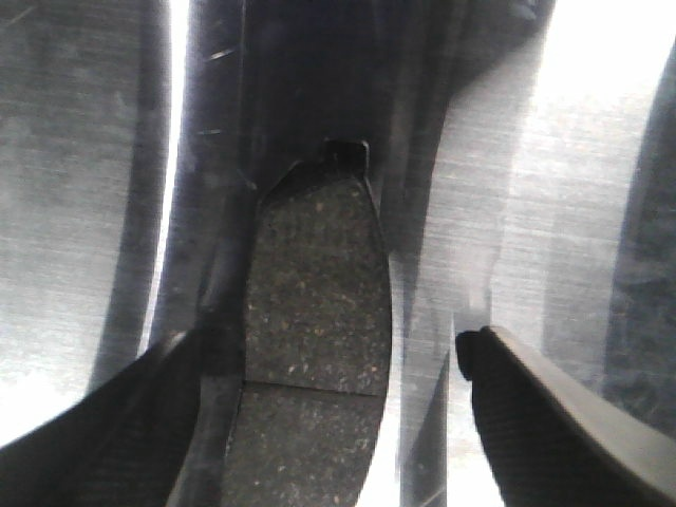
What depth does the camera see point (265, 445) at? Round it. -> 12 centimeters
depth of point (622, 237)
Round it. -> 13 centimeters
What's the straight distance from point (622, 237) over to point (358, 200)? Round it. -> 7 centimeters
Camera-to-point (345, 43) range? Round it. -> 12 centimeters
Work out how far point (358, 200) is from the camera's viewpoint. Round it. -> 11 centimeters
